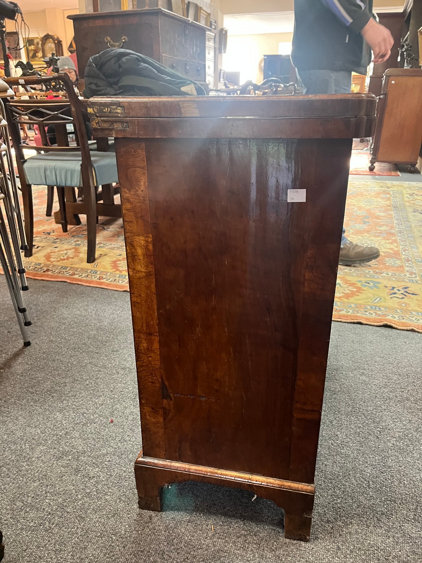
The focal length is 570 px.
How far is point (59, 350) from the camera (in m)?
2.28
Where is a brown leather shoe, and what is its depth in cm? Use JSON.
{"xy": [356, 254], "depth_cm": 293.4}
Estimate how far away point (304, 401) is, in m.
1.57
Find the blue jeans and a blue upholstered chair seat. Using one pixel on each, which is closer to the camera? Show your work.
Blue jeans: pixel (324, 87), depth ≈ 242.6 cm
Blue upholstered chair seat: pixel (68, 168), depth ≈ 292.5 cm
Depths: 242.6 < 292.5
Answer: blue jeans
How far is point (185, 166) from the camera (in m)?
1.47
